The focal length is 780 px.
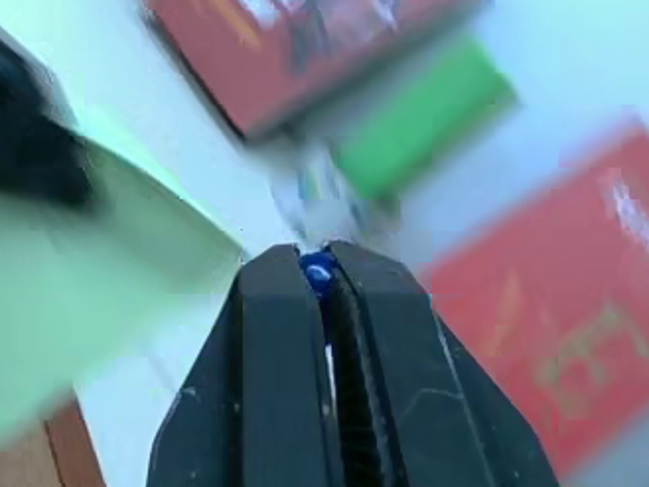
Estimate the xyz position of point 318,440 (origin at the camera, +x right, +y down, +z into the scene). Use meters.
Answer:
(-0.001, 0.016, 0.064)

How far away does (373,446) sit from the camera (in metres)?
0.067

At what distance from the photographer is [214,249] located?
0.190 meters

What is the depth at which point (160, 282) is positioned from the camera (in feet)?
0.619

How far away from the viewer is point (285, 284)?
8.1 centimetres

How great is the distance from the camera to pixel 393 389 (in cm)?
6.9

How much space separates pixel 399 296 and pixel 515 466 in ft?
0.065

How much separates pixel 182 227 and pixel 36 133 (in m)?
0.042

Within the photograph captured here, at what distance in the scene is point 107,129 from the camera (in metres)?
0.185

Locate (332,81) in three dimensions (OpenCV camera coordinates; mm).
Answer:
(6, -157, 746)

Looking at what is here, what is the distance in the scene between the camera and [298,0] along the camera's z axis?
2.501 feet

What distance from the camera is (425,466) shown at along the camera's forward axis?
64 mm

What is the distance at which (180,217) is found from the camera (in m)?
0.187

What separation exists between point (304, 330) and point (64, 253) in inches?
4.87

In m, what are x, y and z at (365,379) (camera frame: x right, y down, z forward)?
(0.004, 0.012, 0.071)
